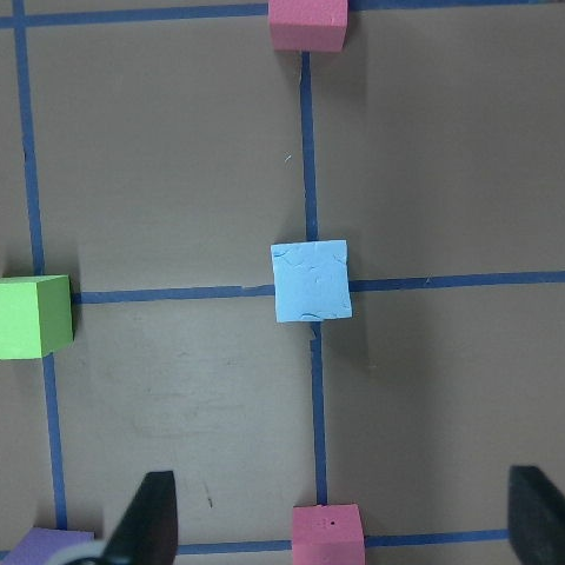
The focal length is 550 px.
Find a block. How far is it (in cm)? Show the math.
Location: (17, 318)
Edges: (14, 278), (19, 358)
Size in pixels = sqrt((19 - 14)^2 + (358 - 278)^2) = 80 px
Real size ≈ 6.2 cm
Distance = focal length * real size / size in pixels = 550 * 6.2 / 80 = 42.6 cm
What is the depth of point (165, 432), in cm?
49.4
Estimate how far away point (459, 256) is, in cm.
48.0
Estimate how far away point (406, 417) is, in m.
0.493
